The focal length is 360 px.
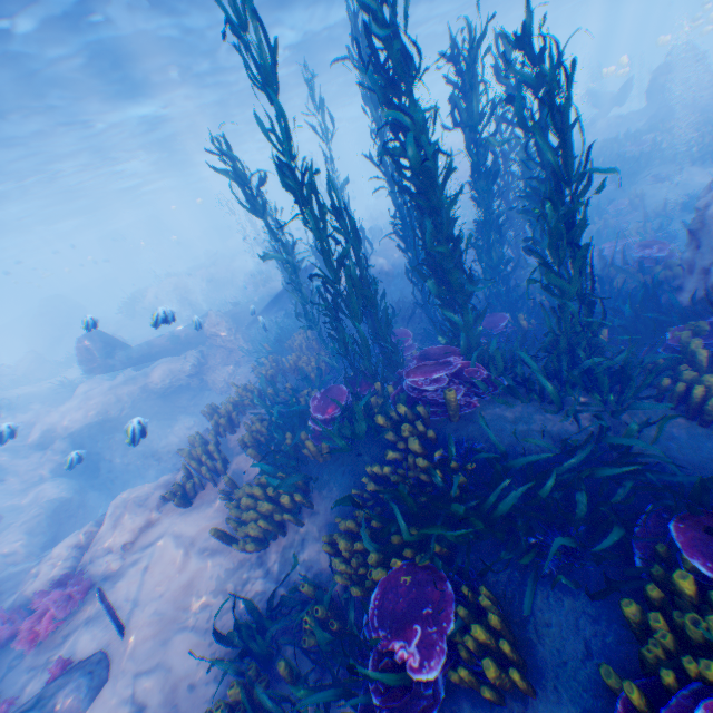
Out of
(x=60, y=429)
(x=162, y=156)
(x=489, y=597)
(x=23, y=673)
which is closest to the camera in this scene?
(x=489, y=597)

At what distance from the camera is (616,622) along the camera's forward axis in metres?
3.58

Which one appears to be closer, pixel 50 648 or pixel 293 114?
pixel 50 648

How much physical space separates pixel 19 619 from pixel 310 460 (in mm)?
6582

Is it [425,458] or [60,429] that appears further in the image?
[60,429]

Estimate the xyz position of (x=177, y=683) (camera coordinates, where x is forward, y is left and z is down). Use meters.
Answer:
(5.19, 2.60, 4.76)

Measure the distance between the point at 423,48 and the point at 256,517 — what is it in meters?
40.8

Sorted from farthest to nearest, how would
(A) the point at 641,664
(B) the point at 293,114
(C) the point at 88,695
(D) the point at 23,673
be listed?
(B) the point at 293,114, (D) the point at 23,673, (C) the point at 88,695, (A) the point at 641,664

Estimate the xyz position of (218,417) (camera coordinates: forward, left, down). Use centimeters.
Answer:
(943, 364, 161)

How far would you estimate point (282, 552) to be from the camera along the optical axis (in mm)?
6395

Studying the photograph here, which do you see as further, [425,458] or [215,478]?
[215,478]

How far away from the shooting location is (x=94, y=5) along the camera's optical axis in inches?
451

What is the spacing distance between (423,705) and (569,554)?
7.37ft

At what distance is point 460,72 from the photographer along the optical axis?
24.7ft

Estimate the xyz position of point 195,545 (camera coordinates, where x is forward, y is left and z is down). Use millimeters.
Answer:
(7090, 3202, 3755)

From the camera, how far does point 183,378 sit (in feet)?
54.4

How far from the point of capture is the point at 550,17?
41.2 metres

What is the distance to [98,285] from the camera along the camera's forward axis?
166 feet

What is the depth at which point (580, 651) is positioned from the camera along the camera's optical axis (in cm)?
352

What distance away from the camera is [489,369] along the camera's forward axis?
6328 mm

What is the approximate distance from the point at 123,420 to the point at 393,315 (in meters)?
15.6

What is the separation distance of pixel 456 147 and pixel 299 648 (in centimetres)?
3608

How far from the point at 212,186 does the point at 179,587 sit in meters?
70.0
